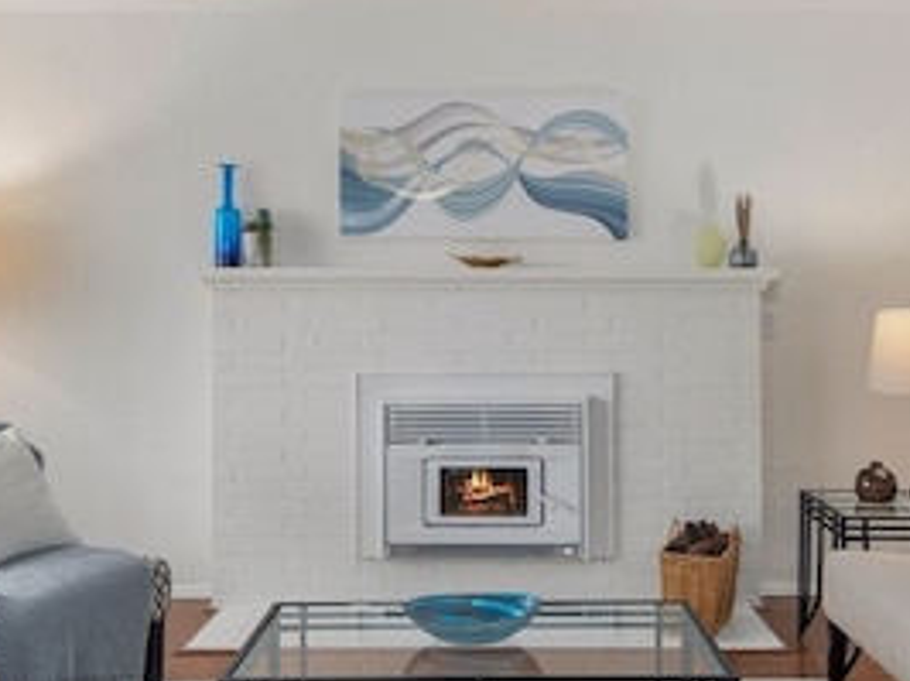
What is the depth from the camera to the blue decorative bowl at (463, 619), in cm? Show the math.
Edge pixels: (404, 610), (538, 610)
Physical size across the view ≈ 32.4 cm
Size in the image = 538 - 404 = 134 px
Focal length ≈ 1240 px
Distance from the camera = focal length · physical size / size in the image = 1240 · 32.4 / 134 = 299.8 cm
